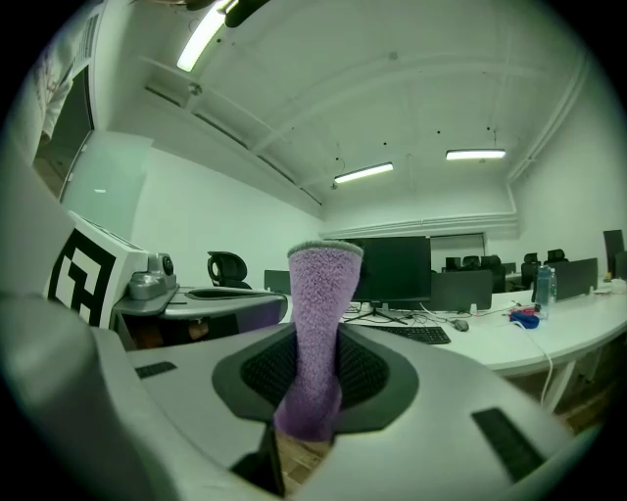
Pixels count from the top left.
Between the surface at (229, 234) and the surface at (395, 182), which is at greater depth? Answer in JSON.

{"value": "surface at (395, 182)"}

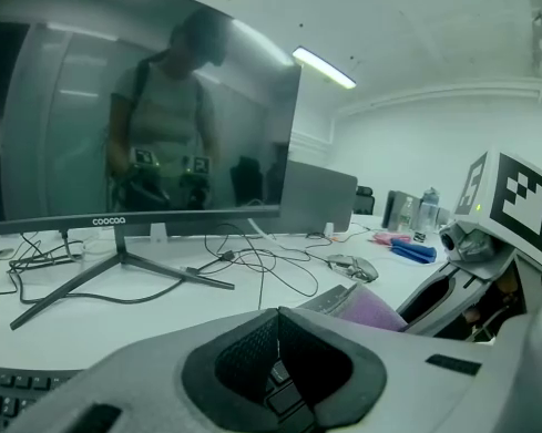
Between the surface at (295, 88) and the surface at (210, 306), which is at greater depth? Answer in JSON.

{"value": "surface at (295, 88)"}

